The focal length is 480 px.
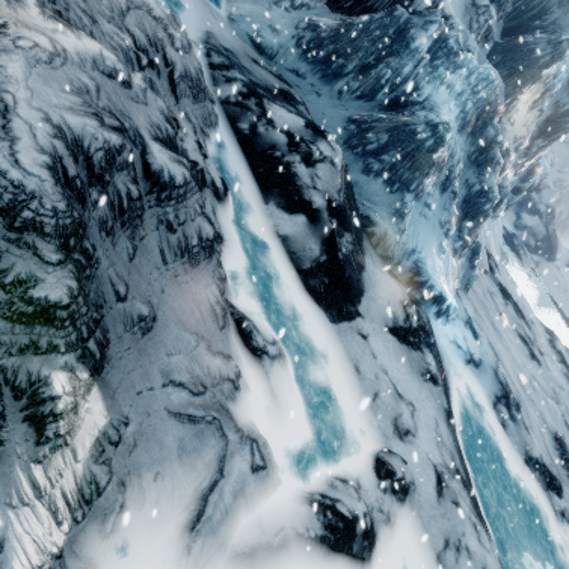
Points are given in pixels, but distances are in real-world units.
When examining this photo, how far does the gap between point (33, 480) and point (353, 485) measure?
16.1 ft

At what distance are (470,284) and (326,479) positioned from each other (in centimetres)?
1416

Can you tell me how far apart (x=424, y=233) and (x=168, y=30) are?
9.89 m

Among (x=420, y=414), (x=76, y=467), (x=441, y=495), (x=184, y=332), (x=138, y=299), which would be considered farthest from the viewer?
(x=420, y=414)

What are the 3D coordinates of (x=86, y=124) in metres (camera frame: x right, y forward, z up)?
(-1.91, 4.86, 1.55)

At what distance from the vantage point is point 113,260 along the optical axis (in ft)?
16.9

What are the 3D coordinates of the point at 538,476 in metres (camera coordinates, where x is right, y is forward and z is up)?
(8.30, 15.17, -6.27)

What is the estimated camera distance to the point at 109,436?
472cm

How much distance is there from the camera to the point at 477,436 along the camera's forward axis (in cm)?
1349

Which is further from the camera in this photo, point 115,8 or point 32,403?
point 115,8

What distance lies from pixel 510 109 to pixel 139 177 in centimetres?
2851

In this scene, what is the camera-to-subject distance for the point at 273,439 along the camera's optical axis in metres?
6.89

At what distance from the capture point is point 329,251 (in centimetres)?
1017

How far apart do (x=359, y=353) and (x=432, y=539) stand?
3578mm

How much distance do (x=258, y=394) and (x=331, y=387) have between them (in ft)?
6.95

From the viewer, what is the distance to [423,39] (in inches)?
606

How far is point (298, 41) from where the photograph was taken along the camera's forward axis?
15.3 m

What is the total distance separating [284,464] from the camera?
698 cm

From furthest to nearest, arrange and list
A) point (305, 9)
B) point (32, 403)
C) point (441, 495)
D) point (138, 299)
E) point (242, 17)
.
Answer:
1. point (305, 9)
2. point (242, 17)
3. point (441, 495)
4. point (138, 299)
5. point (32, 403)

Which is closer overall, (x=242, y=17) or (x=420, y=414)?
(x=420, y=414)

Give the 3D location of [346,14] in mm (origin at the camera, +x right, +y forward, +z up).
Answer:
(2079, 15886, 8839)

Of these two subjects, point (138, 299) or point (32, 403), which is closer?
point (32, 403)

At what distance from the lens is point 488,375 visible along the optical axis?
16179 mm
